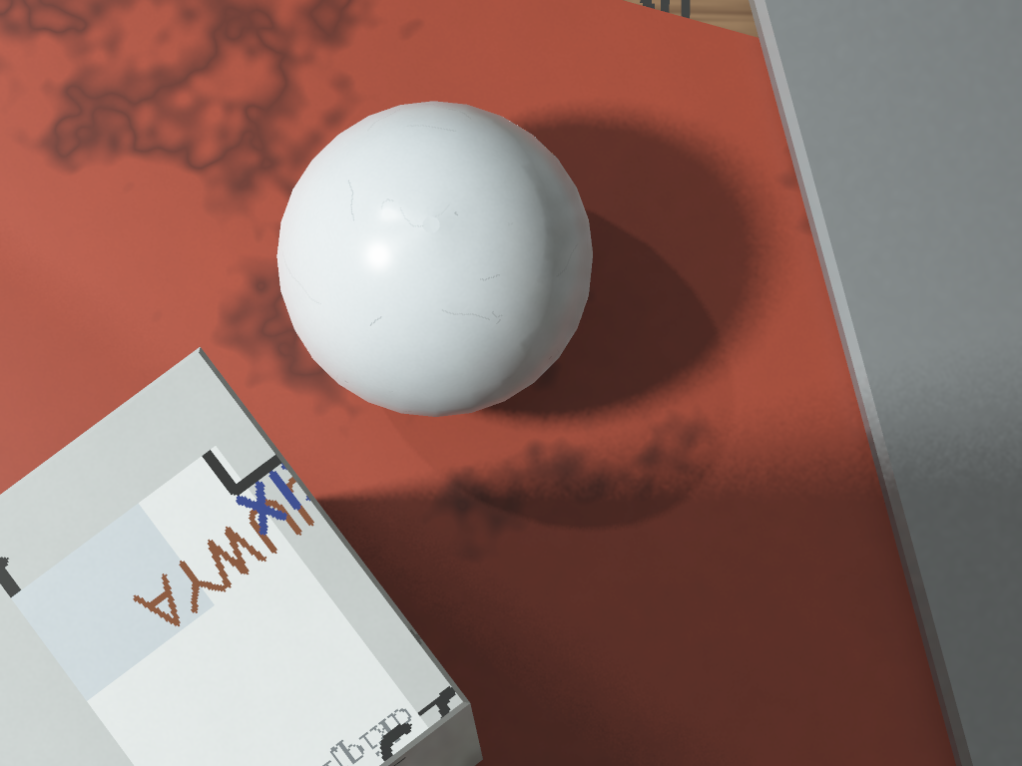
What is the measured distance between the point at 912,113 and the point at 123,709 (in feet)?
0.898

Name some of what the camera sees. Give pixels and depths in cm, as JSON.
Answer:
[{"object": "ball", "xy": [435, 258], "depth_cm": 62.1}]

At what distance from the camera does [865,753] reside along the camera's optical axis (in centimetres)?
67.0

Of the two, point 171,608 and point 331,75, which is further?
point 331,75

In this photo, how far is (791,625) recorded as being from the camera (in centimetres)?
67.4

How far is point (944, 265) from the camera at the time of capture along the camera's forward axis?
67.5cm

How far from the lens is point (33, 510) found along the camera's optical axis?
48.5cm

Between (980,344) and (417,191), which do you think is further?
(980,344)

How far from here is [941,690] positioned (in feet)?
2.172

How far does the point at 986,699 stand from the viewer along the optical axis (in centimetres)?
66.0

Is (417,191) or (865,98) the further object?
(865,98)

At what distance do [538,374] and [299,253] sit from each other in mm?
57

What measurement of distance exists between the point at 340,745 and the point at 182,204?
0.237 metres

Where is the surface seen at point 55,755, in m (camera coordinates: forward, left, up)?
(0.479, 0.071, -0.058)

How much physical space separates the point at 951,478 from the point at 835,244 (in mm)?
57

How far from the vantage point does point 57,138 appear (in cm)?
69.3

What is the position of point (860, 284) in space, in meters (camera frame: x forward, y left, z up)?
(0.675, -0.076, 0.021)

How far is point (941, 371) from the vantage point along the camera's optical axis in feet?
2.203
